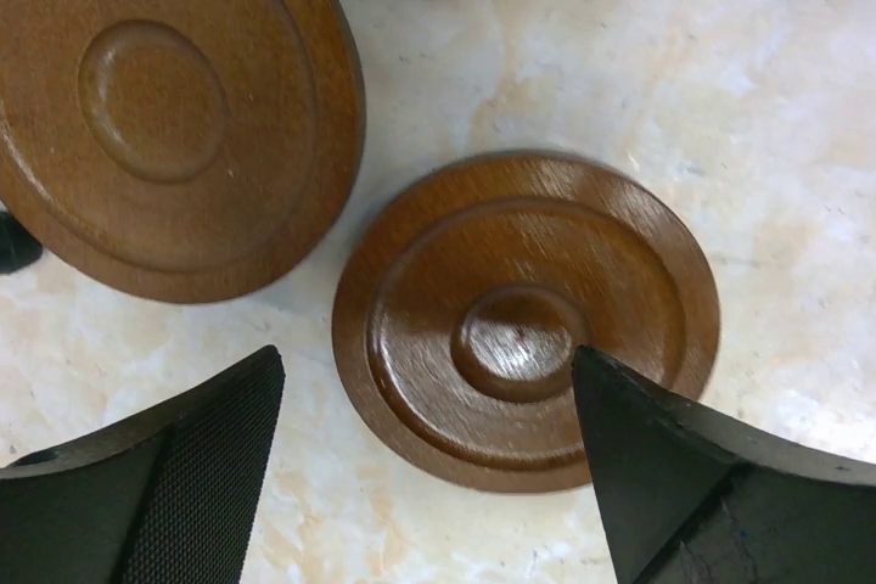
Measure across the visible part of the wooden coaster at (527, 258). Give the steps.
Actual span ≈ 10.8 cm
Opposite edges: (373, 430), (665, 206)
Span in the image = √((665 - 373)² + (430 - 206)²) = 368 px
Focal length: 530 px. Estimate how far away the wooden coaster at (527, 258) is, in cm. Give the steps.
Depth = focal length × actual span / span in the image = 530 × 10.8 / 368 = 15.6 cm
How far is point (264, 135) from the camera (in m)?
0.137
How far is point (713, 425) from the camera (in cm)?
9.0
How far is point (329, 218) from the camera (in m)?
0.144
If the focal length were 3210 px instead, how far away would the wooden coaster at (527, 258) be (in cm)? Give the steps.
Depth = focal length × actual span / span in the image = 3210 × 10.8 / 368 = 94.2 cm
